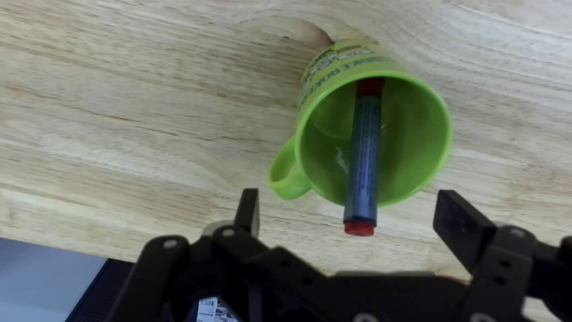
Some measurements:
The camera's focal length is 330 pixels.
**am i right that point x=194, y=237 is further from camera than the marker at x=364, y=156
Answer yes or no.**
Yes.

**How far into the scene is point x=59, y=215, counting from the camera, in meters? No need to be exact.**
Around 0.34 meters.

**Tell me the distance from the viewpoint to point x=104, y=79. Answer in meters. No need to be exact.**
Around 0.27 meters.

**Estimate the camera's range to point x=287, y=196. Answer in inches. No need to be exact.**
Around 9 inches.

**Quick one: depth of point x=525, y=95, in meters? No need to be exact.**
Around 0.26 meters.

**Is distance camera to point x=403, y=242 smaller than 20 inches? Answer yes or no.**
Yes.

